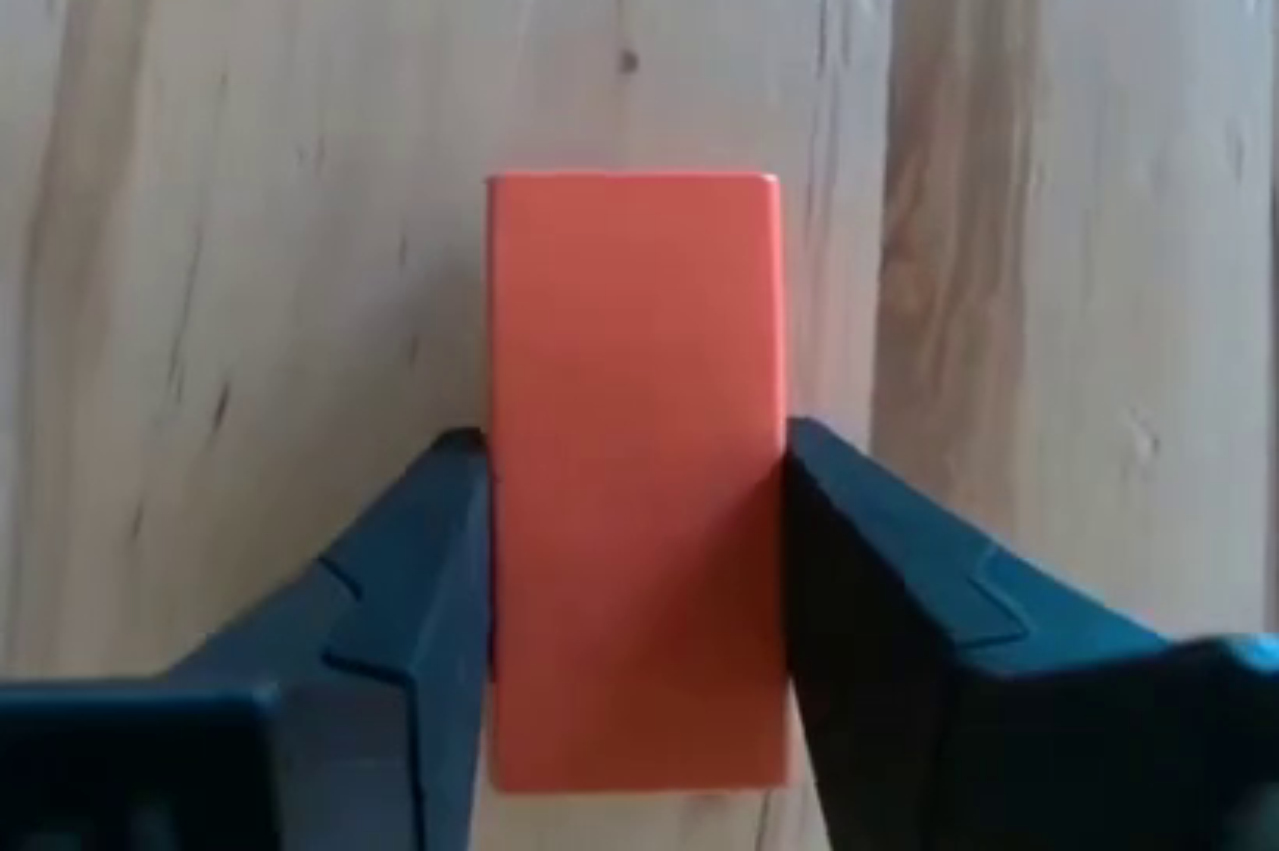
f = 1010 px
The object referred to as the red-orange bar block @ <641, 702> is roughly 57 millimeters long.
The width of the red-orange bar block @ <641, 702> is 26 millimeters.
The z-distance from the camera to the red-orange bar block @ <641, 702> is 92 millimeters.
